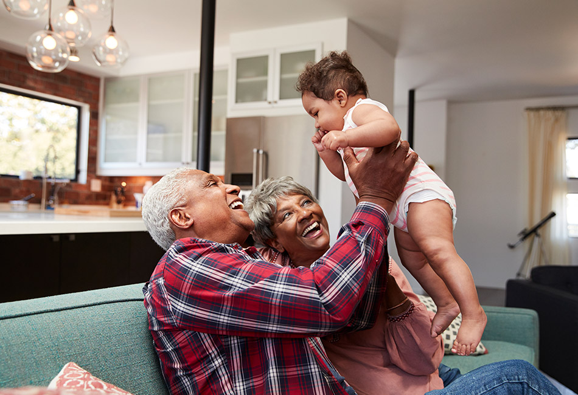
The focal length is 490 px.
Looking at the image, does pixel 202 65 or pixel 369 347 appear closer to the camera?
pixel 369 347

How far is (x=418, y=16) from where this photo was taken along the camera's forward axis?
4.33 m

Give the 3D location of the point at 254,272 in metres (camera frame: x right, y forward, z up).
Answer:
(-0.08, 1.07, -0.16)

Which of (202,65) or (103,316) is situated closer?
(103,316)

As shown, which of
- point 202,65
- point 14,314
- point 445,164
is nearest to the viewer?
point 14,314

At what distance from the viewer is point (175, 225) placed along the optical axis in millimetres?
1334

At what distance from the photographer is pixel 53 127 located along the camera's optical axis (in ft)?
19.2

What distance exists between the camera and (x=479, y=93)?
711 cm

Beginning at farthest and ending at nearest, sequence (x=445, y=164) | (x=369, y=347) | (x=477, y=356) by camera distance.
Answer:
1. (x=445, y=164)
2. (x=477, y=356)
3. (x=369, y=347)

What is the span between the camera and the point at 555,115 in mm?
7059

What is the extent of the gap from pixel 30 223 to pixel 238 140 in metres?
2.74

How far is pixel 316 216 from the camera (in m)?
1.64

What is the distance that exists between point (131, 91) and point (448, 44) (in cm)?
375

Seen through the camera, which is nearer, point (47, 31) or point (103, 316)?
point (103, 316)

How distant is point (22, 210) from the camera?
4.82 metres

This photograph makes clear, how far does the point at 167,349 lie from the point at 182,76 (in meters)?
4.99

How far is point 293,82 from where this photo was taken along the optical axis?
15.3 ft

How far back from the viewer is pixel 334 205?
4.51 meters

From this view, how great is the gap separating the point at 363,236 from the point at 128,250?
200 centimetres

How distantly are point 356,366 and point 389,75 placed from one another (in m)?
4.49

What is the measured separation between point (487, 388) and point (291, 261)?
0.75m

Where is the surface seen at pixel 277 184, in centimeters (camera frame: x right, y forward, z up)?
(-4, 169, 5)

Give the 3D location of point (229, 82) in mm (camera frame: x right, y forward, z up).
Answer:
(-610, 5035, 1179)
